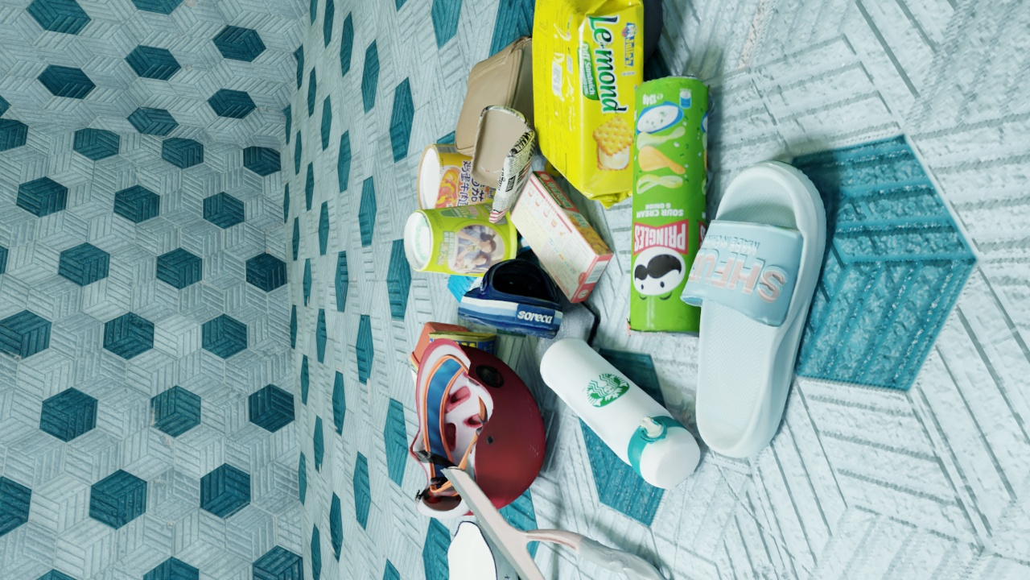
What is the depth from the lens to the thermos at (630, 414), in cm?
75.5
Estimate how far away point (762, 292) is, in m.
0.561
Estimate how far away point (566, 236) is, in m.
0.874
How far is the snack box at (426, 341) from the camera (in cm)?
119.8
